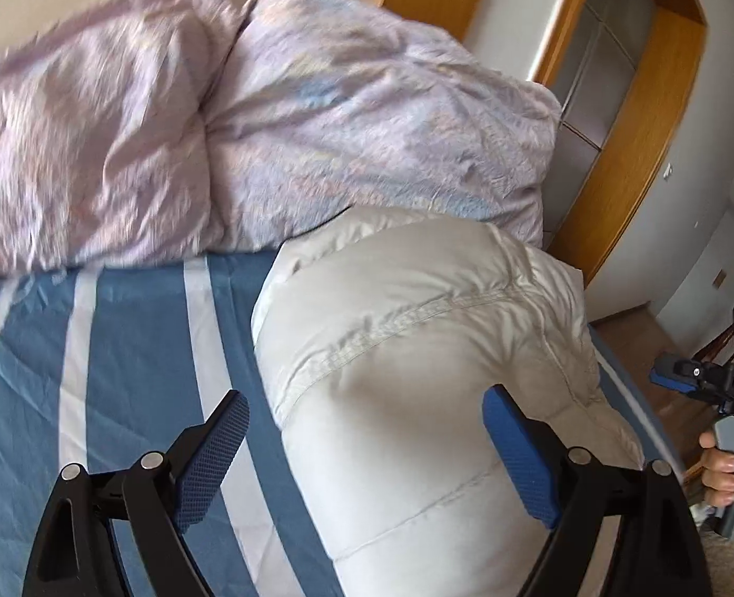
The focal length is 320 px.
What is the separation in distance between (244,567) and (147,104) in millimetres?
395

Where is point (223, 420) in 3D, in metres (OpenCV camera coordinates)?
(-0.044, 0.037, 0.087)

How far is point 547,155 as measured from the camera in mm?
480

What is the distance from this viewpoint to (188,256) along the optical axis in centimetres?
31.8

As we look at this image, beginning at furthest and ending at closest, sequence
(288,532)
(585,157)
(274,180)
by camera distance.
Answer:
(585,157), (274,180), (288,532)

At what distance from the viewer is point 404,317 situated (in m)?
0.185

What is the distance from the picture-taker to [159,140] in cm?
25.3

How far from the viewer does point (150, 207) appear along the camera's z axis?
0.263 m

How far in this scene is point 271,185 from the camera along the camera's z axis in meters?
0.328

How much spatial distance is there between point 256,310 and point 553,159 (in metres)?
1.315

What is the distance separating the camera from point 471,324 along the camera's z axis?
18.4 centimetres

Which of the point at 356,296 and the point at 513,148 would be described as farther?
the point at 513,148

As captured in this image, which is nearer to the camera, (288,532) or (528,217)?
(288,532)

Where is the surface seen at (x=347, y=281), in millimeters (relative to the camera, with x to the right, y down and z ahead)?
(-12, -11, 206)

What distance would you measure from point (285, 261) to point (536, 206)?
505mm

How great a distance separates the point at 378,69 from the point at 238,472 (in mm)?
410

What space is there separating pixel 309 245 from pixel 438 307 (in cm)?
10.9

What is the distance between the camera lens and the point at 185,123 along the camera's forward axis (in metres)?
0.274

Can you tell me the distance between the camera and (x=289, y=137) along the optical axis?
13.05 inches

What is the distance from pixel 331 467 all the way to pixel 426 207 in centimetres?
33.8

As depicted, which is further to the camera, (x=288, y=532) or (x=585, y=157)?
(x=585, y=157)

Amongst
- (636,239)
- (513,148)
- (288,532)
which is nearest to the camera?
(288,532)

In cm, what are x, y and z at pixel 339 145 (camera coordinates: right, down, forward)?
(-3.1, -17.8, 34.7)
